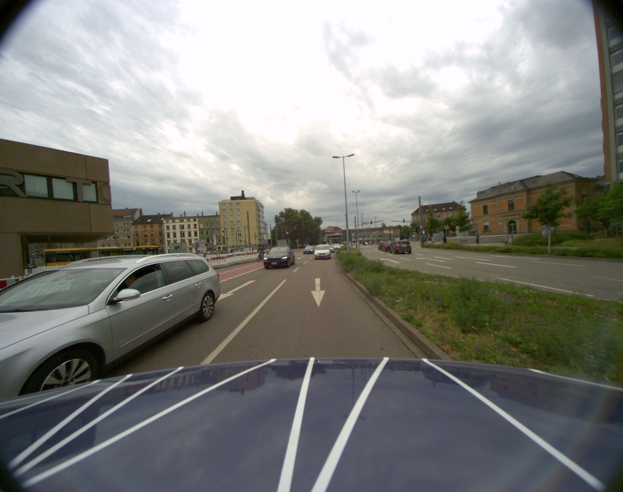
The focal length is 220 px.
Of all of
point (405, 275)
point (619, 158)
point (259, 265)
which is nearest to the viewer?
point (405, 275)

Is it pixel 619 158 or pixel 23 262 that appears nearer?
pixel 23 262

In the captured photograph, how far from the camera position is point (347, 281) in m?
10.4

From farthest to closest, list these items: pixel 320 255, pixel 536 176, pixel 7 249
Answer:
1. pixel 536 176
2. pixel 320 255
3. pixel 7 249

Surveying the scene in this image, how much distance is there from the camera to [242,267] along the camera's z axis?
20.0 meters

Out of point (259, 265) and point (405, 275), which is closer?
point (405, 275)

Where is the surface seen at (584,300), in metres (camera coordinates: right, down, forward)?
(6.94, 1.33, 5.59)

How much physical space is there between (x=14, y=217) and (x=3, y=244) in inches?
55.5

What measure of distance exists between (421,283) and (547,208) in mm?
14896

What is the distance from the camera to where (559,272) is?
10136 millimetres

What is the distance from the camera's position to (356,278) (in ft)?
32.1

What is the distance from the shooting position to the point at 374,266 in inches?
434

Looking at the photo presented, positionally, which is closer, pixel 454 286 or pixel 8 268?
pixel 454 286

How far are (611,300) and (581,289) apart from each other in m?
1.50

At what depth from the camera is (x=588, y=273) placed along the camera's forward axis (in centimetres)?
945

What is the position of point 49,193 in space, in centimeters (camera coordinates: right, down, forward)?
(-1453, -305, 1206)

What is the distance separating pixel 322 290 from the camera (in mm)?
8656

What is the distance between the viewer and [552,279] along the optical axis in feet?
27.9

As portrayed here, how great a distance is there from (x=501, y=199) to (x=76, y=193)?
72405 millimetres

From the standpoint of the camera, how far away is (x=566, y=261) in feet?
46.1

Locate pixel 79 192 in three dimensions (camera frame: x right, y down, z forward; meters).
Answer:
(-13.63, -3.29, 12.77)

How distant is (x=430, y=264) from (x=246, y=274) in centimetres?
1229

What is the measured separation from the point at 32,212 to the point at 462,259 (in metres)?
27.6
